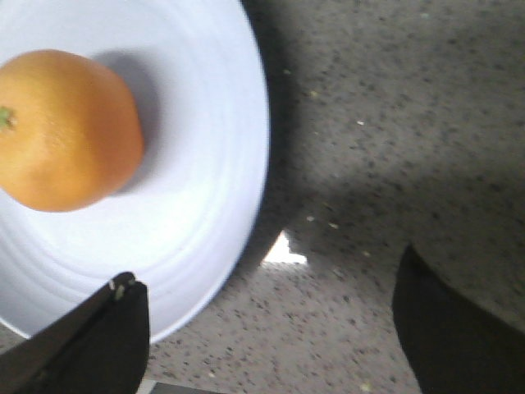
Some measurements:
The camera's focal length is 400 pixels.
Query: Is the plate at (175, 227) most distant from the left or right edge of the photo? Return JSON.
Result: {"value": "right"}
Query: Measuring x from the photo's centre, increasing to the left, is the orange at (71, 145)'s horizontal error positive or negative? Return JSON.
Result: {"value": "positive"}
